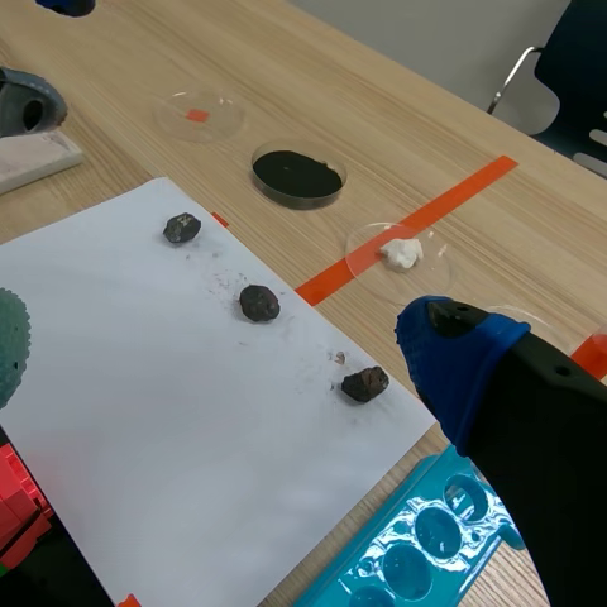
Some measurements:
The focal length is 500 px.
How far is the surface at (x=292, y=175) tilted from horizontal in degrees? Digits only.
3

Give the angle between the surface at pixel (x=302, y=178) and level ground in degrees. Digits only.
3

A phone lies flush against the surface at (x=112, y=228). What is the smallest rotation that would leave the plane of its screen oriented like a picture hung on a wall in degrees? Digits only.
89

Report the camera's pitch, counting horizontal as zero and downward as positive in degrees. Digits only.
50

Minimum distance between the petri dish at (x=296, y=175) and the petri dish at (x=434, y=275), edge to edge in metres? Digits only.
0.036

